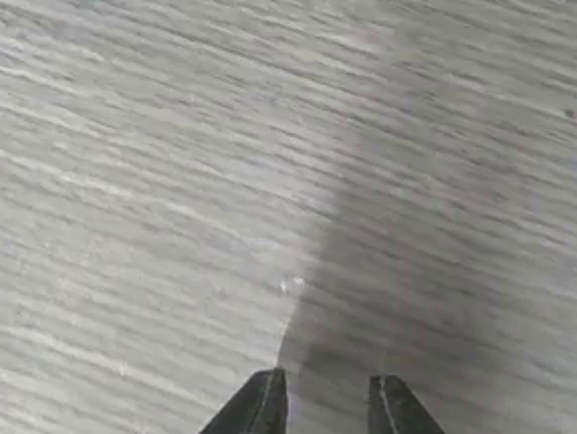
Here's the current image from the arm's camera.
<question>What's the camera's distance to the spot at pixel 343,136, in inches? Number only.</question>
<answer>5.9</answer>
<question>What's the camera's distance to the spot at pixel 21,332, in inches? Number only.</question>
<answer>6.7</answer>
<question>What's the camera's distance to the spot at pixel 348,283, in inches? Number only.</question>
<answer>6.0</answer>
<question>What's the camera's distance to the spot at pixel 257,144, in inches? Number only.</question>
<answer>6.1</answer>
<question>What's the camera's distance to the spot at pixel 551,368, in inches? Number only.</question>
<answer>5.7</answer>
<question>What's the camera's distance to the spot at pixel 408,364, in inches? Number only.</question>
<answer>5.9</answer>
